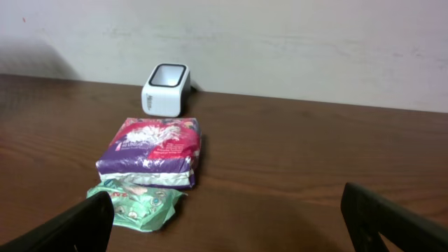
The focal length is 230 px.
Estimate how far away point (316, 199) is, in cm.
31.4
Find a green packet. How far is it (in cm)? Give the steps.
Pixel: (143, 204)
Edges: (130, 228), (137, 186)
Span in the image = sqrt((137 - 130)**2 + (228 - 186)**2) = 43 px
Actual span ~ 4.7 cm
Depth = focal length * actual span / span in the image = 230 * 4.7 / 43 = 25.1 cm
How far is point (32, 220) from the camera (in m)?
0.277
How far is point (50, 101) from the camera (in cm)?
56.3
